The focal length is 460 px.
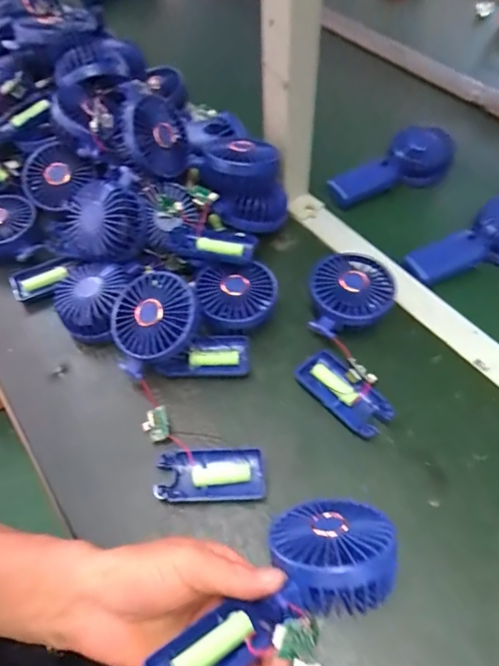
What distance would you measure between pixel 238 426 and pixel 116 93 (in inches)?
15.54

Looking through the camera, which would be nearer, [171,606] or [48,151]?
[171,606]

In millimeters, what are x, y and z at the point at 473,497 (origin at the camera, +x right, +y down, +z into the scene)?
(194, 142, 396)

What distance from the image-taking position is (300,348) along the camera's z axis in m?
0.473

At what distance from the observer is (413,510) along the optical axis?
0.388 m

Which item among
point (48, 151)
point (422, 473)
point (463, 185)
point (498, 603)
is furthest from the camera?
point (463, 185)

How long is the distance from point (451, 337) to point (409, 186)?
273 millimetres

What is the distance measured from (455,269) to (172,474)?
394 mm

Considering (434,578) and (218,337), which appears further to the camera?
(218,337)

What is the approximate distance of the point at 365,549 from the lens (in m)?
0.296

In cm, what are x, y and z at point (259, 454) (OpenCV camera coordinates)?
(0.9, 10.8, 40.7)

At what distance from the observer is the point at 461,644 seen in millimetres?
340

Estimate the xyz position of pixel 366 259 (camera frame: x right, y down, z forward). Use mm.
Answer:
(128, -81, 503)

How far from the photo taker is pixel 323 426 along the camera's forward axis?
43.5 cm

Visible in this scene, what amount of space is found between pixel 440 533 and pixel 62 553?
11.60 inches

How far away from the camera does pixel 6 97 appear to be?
0.571 m

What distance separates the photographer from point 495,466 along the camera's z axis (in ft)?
1.349

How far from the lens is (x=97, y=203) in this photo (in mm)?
490

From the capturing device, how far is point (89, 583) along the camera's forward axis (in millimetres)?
291

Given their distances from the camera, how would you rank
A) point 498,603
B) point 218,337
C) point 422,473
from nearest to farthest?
point 498,603 < point 422,473 < point 218,337

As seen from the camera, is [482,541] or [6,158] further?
[6,158]

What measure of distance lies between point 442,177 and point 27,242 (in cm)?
56.4

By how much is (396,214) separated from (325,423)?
0.376 m
